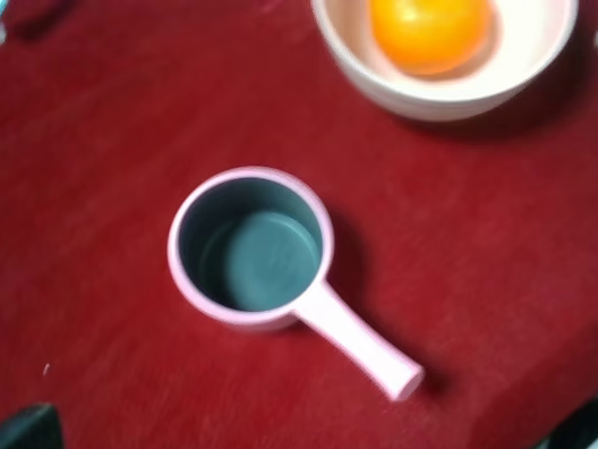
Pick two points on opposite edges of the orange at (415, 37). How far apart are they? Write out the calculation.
Actual size ≈ 6.8 cm
Edges: (375, 37), (486, 37)
Size in pixels = 486 - 375 = 111 px
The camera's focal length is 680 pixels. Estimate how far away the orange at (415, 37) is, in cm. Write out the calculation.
Distance = focal length × actual size / size in pixels = 680 × 6.8 / 111 = 41.7 cm
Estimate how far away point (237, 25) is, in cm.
46.4
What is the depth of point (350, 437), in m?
0.395
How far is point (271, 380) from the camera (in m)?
0.404
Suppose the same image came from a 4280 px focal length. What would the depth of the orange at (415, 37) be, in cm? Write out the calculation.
Distance = focal length × actual size / size in pixels = 4280 × 6.8 / 111 = 262.2 cm
